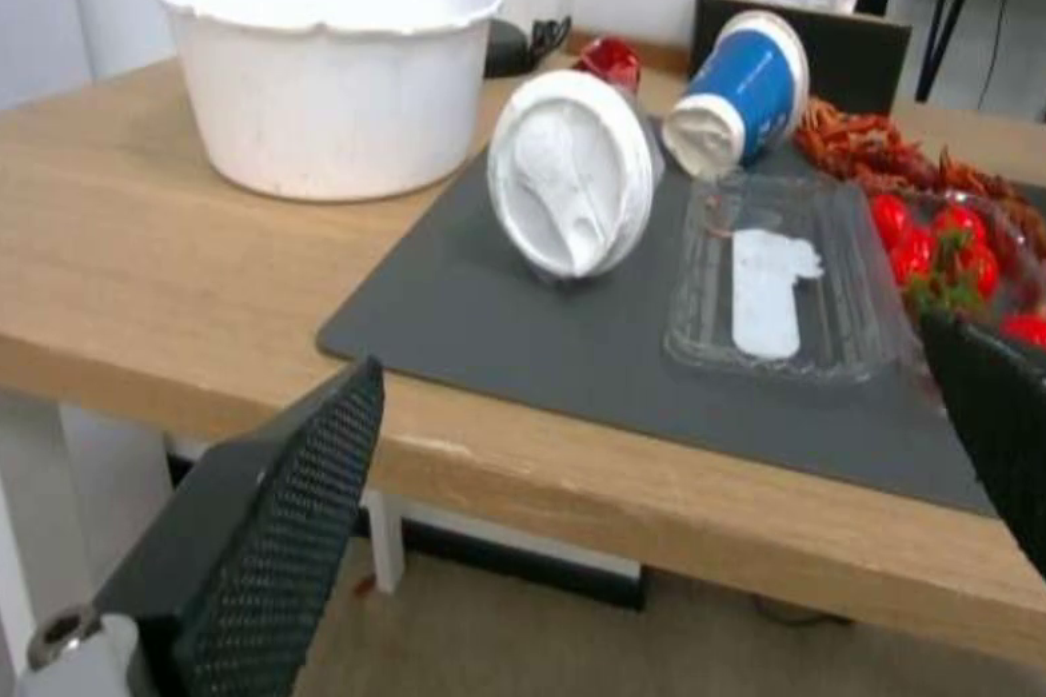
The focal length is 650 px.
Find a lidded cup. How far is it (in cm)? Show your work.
Location: (569, 170)
Edges: (488, 153), (652, 198)
Apparent size = sqrt((652 - 488)^2 + (198 - 153)^2) = 170 px
Real size: about 9.1 cm
Distance from the camera = focal length * real size / apparent size = 650 * 9.1 / 170 = 34.8 cm
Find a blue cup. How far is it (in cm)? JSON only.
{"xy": [742, 91], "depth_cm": 49.9}
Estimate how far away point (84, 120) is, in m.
0.496
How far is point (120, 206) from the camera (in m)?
0.399
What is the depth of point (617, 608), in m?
1.184
